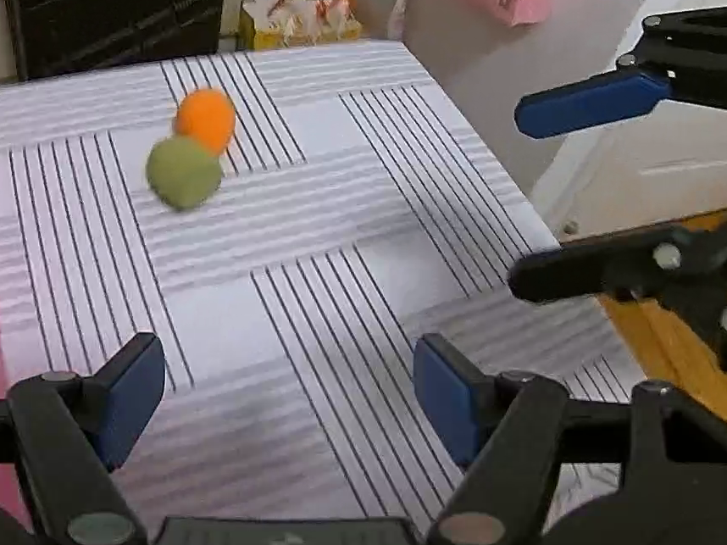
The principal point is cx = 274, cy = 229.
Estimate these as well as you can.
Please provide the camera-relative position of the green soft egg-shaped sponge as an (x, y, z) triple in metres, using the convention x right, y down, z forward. -0.057, -0.018, 0.371
